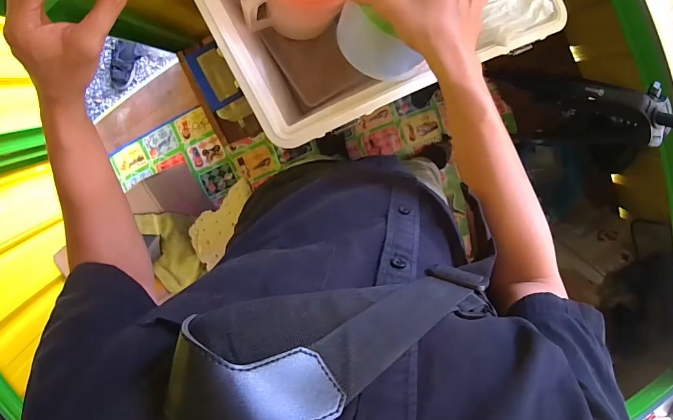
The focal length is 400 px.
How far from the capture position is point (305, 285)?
0.804 feet

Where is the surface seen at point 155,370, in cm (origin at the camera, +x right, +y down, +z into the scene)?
(-9.7, 8.7, 18.6)

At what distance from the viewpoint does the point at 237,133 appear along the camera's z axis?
0.868 metres

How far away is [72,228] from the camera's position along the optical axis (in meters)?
0.320

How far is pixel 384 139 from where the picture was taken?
132.3cm

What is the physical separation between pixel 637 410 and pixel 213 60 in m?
1.131

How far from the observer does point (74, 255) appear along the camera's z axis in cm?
33.4

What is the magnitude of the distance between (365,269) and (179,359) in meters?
0.149

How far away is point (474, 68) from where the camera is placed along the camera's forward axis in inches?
13.26

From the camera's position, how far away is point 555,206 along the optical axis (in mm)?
1312

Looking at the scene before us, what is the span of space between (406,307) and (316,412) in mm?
97

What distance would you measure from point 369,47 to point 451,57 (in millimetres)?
170

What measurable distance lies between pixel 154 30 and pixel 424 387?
96.3 centimetres

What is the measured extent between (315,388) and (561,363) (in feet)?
0.522

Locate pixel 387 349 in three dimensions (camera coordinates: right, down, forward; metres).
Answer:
(0.028, 0.077, 0.209)

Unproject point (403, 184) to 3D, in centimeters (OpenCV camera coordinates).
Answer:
(6.7, -2.5, 39.3)

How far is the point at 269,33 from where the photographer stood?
67.4 cm

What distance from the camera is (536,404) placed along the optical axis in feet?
0.596
